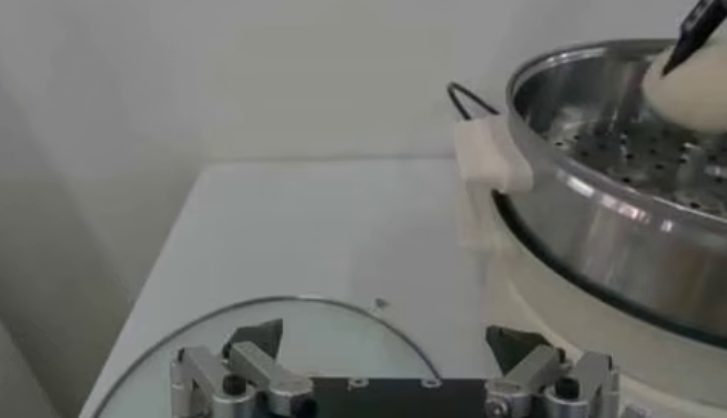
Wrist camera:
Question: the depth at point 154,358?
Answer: Its depth is about 44.3 cm.

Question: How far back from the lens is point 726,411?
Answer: The camera is 28.7 cm from point 726,411.

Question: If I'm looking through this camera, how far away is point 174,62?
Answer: Around 63.1 cm.

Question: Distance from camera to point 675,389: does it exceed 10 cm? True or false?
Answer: True.

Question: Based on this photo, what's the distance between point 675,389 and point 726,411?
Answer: I'd say 2.7 cm.

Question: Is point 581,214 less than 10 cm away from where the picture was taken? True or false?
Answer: False.

